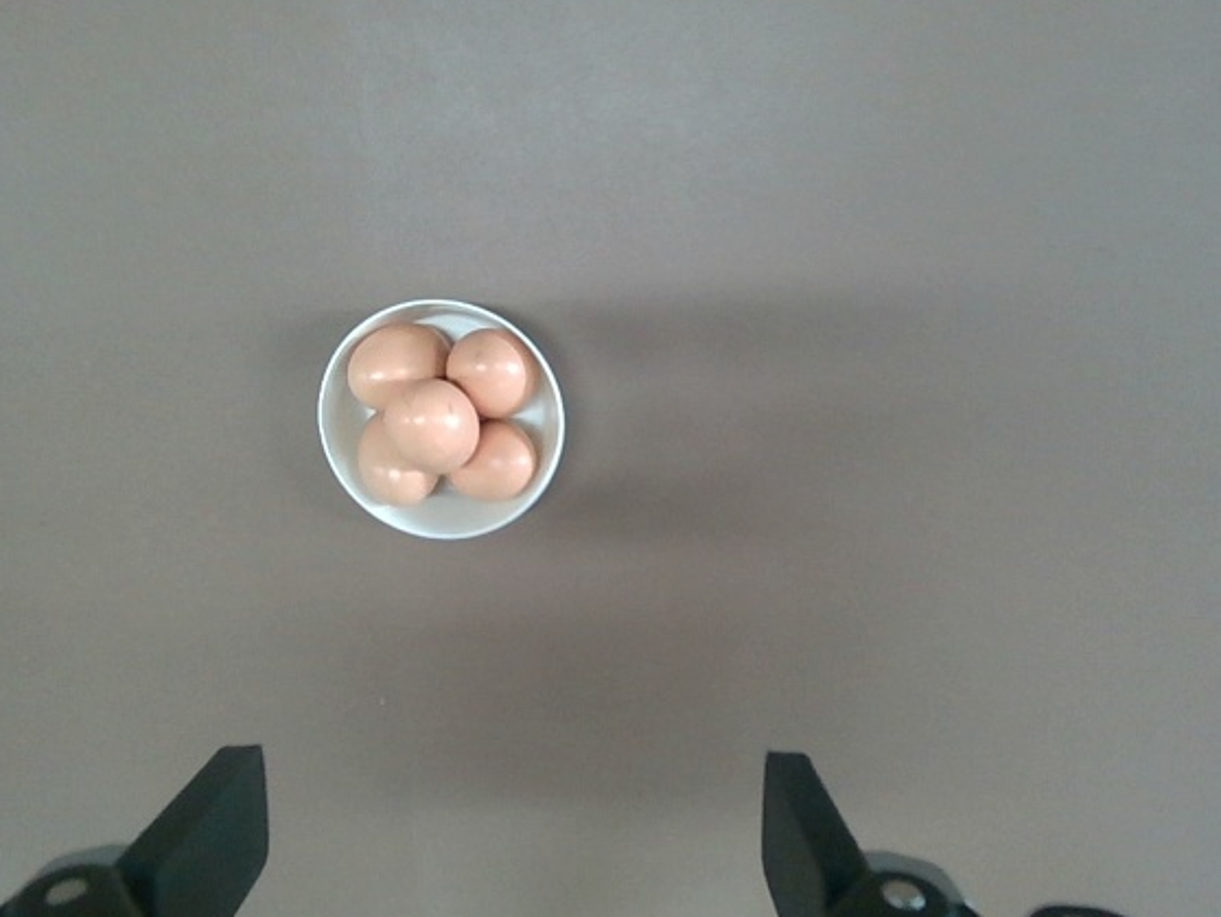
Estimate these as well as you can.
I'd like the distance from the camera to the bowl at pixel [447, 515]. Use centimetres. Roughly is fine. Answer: 44
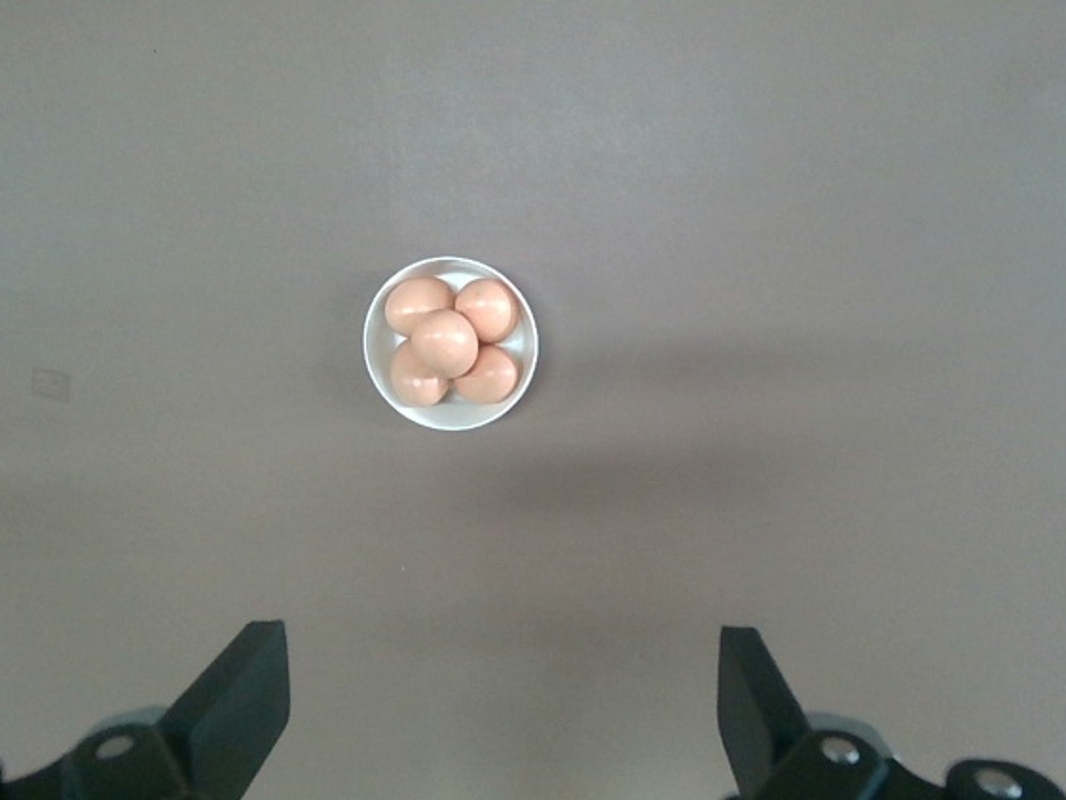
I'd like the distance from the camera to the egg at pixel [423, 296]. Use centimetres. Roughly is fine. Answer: 50
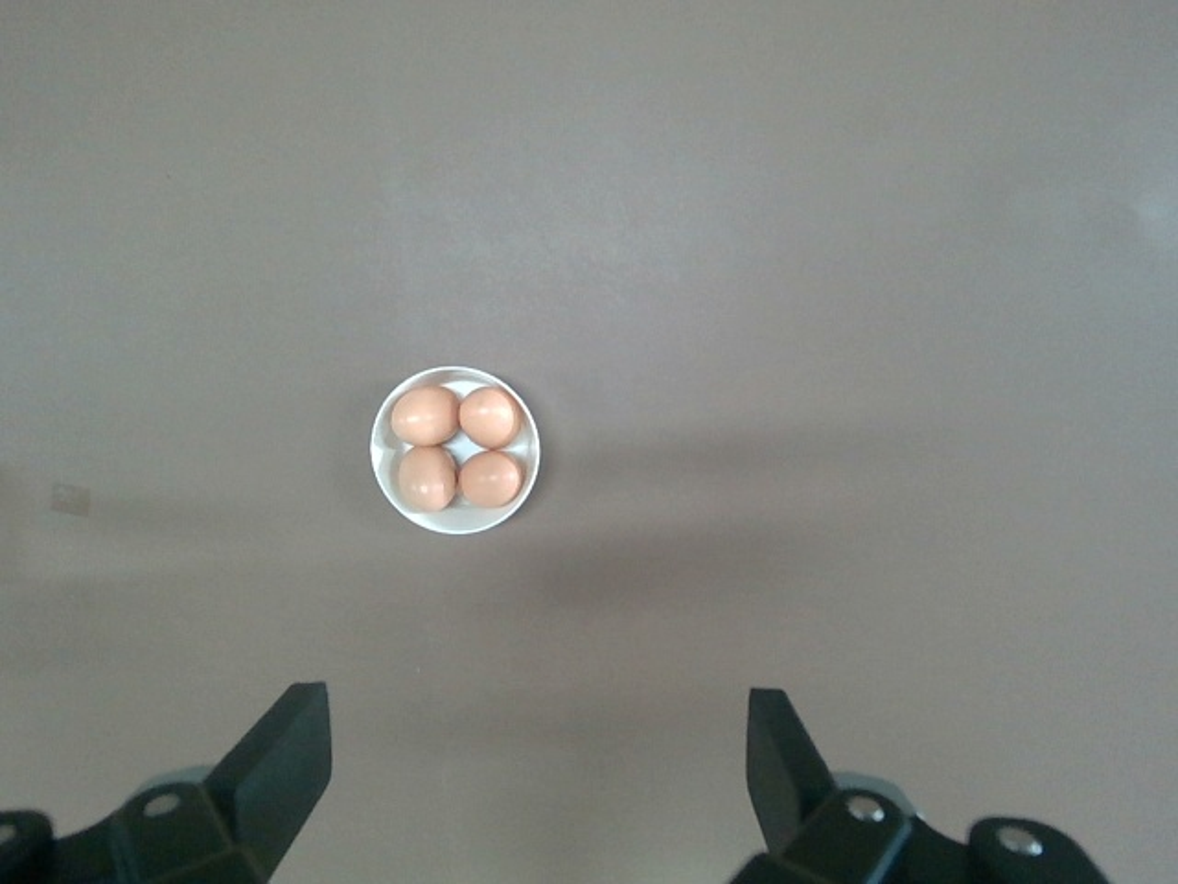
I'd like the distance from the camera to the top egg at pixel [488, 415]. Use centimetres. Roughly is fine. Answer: 49
